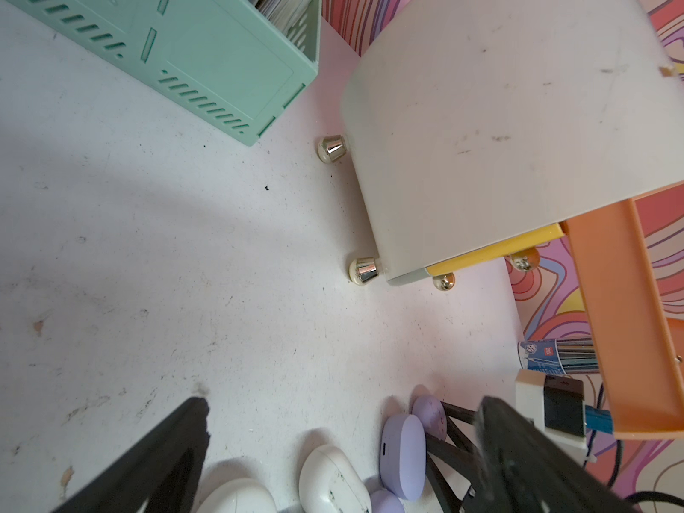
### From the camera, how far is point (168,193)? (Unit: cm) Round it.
18

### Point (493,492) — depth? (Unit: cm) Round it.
9

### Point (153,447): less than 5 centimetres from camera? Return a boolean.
False

